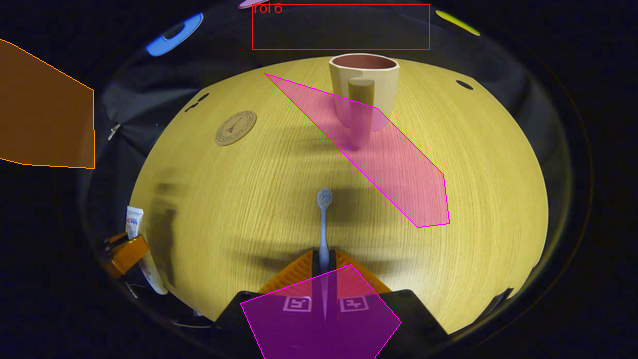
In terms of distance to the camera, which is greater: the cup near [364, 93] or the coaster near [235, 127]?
the coaster
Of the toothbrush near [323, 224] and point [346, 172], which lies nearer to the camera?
the toothbrush near [323, 224]
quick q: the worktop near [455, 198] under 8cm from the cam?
nope
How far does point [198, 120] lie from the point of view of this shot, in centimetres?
31.9cm
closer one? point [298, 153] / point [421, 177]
point [421, 177]
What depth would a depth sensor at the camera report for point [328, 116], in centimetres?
22.5cm
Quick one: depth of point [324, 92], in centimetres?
25.9cm
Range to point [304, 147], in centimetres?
20.3cm
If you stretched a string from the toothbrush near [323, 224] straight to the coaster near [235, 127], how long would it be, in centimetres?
24.1cm
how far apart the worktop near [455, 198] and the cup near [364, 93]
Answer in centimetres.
15.7cm
